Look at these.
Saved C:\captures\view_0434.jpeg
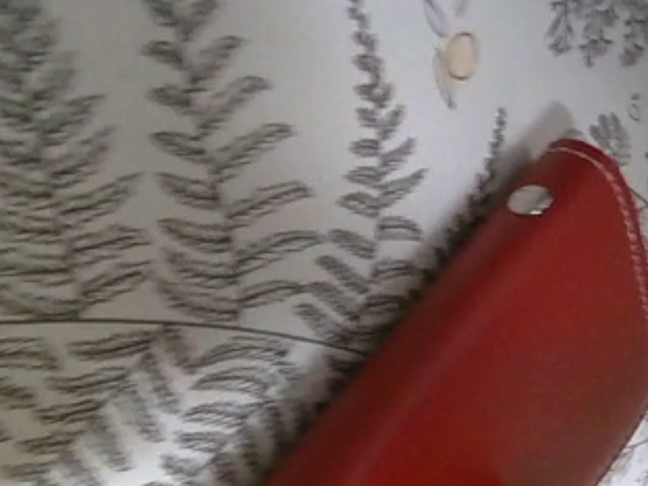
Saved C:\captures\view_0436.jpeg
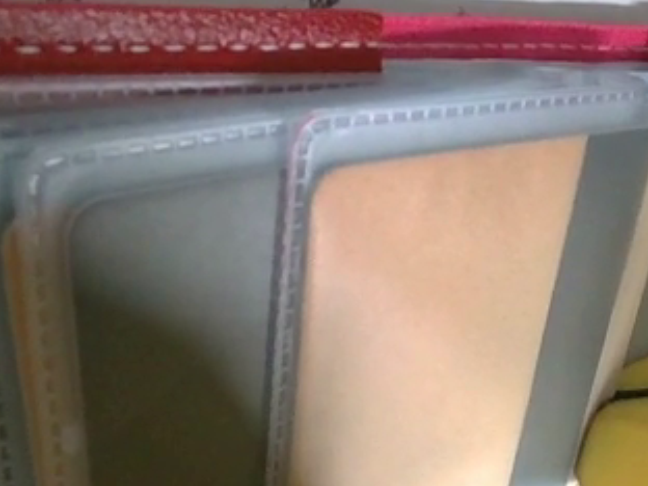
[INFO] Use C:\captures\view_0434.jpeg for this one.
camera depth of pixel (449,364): 131 millimeters
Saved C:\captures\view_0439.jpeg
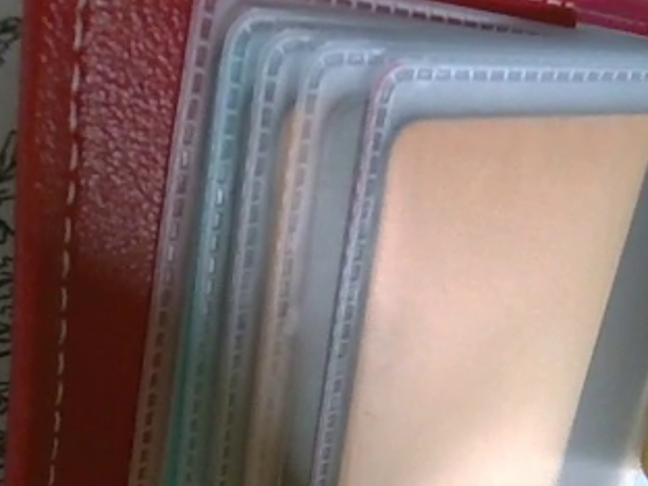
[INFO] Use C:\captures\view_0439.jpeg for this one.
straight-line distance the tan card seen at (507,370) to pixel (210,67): 49 millimeters
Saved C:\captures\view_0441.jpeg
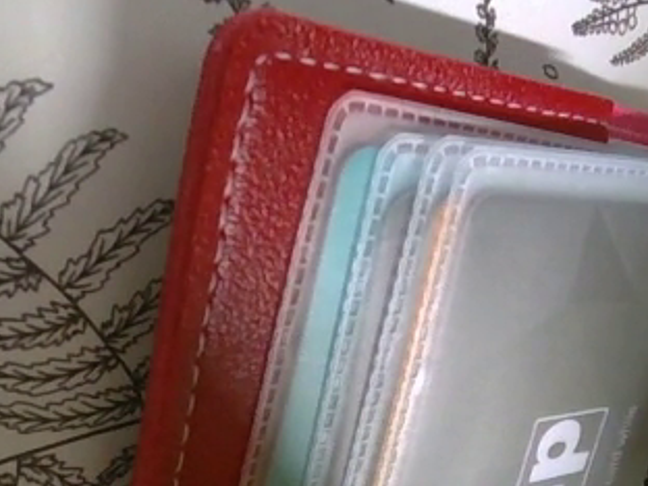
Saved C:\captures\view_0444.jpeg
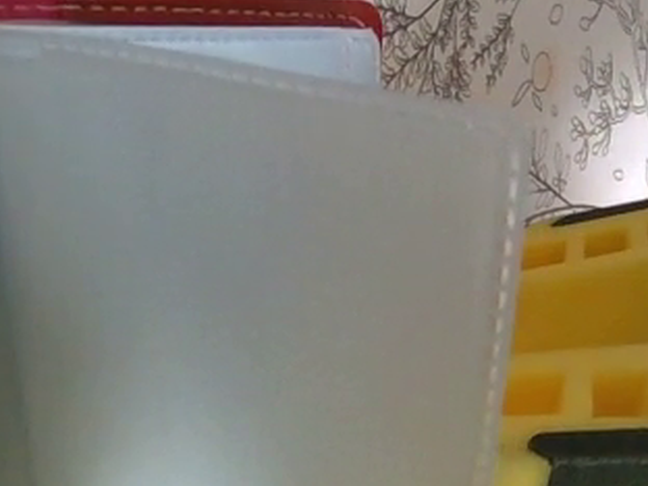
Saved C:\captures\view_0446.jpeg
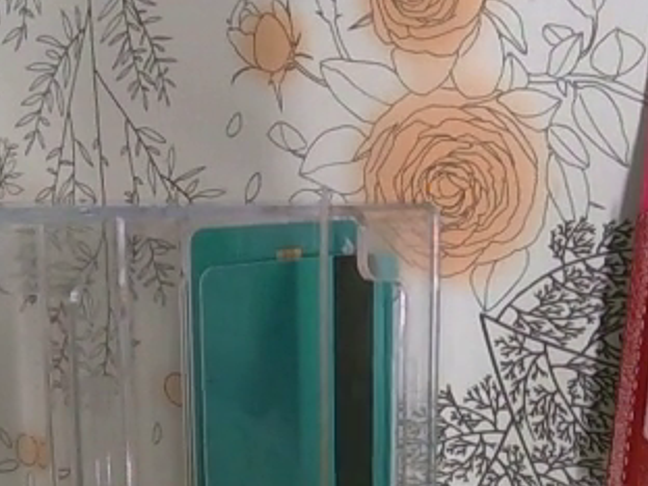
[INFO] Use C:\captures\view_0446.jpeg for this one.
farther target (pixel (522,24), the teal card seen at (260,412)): pixel (522,24)
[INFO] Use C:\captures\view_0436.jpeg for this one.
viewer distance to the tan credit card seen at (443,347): 88 millimeters
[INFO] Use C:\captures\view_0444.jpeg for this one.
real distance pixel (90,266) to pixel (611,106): 175 millimeters
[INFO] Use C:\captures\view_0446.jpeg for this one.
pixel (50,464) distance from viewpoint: 229 millimeters
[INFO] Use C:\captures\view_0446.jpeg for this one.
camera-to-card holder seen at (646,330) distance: 154 millimeters
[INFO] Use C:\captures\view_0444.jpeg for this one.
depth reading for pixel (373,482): 76 millimeters
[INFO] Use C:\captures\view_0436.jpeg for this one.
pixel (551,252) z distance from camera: 93 millimeters
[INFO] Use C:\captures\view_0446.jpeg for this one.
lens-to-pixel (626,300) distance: 163 millimeters
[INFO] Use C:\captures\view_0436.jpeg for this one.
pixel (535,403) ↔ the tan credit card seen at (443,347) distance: 22 millimeters
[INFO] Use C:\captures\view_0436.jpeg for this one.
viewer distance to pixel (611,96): 88 millimeters
